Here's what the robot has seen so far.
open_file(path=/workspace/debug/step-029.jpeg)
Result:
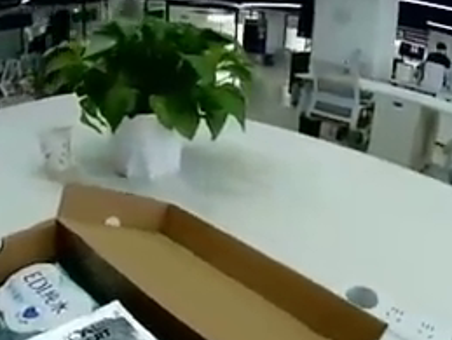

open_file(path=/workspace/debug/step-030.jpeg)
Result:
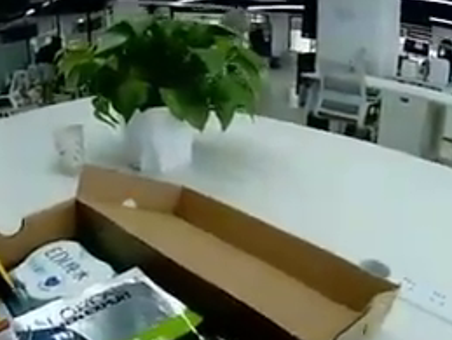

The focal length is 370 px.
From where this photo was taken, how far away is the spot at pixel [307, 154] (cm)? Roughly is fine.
about 83cm
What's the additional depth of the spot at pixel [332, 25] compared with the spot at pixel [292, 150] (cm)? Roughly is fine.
about 403cm
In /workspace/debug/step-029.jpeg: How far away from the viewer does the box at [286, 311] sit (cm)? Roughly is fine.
about 34cm
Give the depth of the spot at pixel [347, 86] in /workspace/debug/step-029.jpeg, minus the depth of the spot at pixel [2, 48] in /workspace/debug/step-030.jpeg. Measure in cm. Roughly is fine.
-232cm
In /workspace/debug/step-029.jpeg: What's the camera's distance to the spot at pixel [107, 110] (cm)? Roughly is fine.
about 51cm
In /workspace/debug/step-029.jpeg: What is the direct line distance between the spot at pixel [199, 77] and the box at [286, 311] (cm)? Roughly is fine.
about 40cm
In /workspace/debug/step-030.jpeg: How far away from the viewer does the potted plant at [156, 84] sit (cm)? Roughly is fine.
about 60cm
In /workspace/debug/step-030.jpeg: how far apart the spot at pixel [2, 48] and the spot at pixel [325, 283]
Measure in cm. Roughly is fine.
about 688cm
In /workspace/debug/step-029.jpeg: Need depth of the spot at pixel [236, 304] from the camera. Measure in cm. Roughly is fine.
about 31cm
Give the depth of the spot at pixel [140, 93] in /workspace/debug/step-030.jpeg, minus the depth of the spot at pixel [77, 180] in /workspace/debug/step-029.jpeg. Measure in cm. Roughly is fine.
-11cm
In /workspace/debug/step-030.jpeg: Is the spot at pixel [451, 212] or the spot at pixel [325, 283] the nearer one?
the spot at pixel [325, 283]
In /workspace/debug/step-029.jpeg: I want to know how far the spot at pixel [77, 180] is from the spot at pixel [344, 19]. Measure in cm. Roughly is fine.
about 502cm
